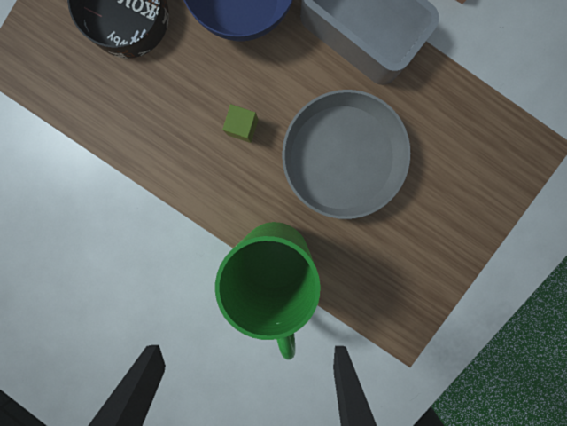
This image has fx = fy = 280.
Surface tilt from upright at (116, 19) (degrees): 90
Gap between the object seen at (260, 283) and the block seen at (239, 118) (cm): 8.4
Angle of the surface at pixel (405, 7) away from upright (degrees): 0
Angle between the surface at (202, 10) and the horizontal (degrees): 46
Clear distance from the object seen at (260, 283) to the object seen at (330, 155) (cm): 2.6
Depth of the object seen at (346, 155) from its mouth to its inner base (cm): 2.0
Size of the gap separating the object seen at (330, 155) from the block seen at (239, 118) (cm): 3.3
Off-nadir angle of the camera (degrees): 3
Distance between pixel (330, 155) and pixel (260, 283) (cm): 15.0
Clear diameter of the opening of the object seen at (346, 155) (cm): 11.5
